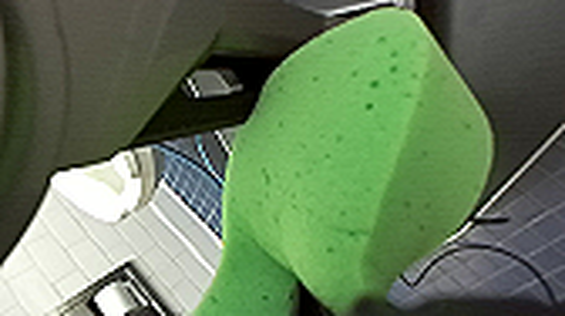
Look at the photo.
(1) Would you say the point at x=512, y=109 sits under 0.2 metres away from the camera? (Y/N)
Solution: N
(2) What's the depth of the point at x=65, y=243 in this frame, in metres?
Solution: 0.953
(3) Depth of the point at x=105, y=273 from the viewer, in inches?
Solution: 36.9
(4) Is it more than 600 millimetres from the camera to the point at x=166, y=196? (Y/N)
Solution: Y
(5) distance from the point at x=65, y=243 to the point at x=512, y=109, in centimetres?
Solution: 118.2
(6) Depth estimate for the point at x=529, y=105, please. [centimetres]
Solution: 30.7
